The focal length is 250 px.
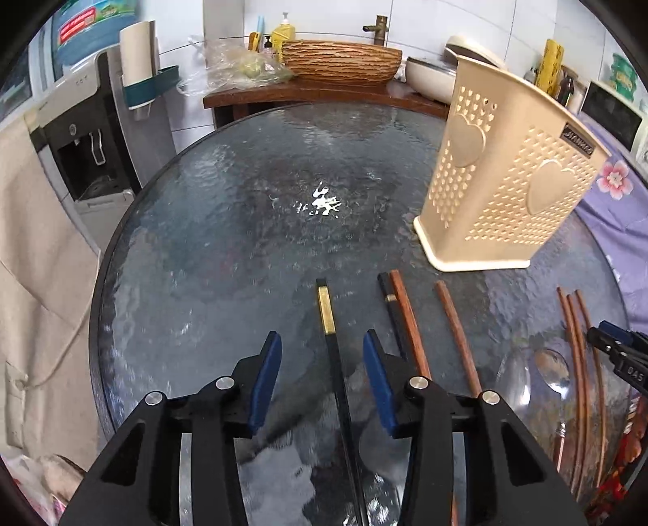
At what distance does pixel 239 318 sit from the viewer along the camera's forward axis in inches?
6.14

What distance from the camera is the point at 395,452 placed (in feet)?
0.362

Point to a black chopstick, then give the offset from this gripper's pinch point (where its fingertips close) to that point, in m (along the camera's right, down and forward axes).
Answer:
(336, 364), offset (0.008, 0.021, 0.011)

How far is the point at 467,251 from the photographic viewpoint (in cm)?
17.5

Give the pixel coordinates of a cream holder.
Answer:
(502, 194)

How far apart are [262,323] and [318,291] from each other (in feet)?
0.141

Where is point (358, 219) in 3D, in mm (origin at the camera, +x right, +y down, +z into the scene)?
(31, -48, 219)

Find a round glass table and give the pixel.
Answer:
(211, 227)

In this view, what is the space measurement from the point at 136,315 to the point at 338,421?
162 millimetres

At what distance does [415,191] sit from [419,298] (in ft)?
0.457

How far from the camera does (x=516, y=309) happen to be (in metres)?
0.170

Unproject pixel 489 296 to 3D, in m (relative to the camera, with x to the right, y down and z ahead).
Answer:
(0.140, 0.021, 0.176)

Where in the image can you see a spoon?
[553, 364]

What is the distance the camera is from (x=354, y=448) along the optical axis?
0.369 feet

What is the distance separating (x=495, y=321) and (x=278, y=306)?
169mm

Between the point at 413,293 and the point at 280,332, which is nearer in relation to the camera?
the point at 280,332

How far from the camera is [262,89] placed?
0.531m

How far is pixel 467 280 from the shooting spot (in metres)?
0.185

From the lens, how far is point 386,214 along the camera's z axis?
0.226 m

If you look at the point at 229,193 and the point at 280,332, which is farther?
the point at 229,193
